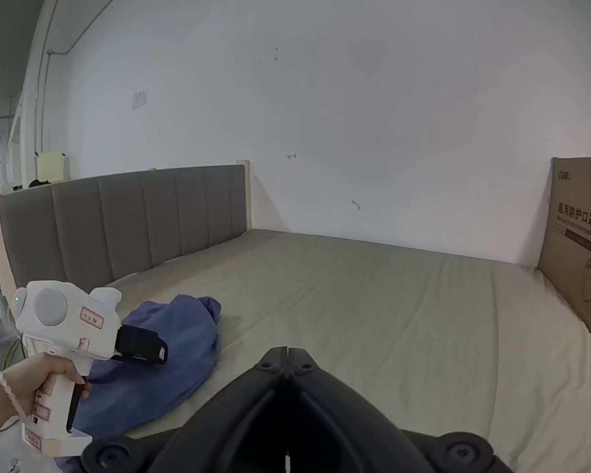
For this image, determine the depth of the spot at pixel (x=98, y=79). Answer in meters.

1.86 m

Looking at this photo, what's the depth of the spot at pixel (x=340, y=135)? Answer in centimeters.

110 cm

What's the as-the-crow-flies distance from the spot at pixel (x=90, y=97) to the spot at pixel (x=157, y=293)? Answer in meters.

2.96 m

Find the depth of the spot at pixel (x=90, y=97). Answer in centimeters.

199 cm

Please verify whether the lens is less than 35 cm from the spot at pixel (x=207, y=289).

no

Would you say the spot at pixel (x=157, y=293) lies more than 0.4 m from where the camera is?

yes

